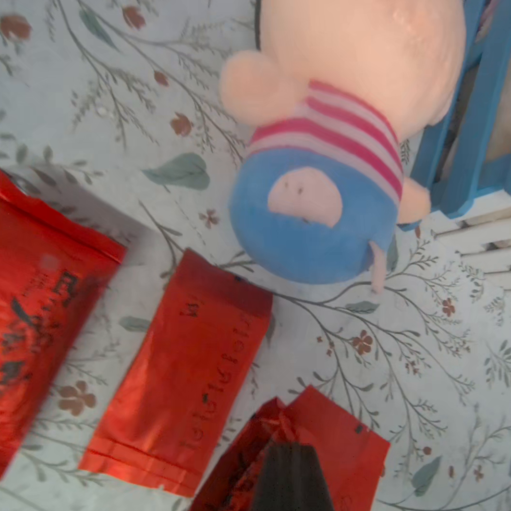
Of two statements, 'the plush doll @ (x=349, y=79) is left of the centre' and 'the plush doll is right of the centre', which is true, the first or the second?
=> the second
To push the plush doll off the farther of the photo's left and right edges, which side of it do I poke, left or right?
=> right
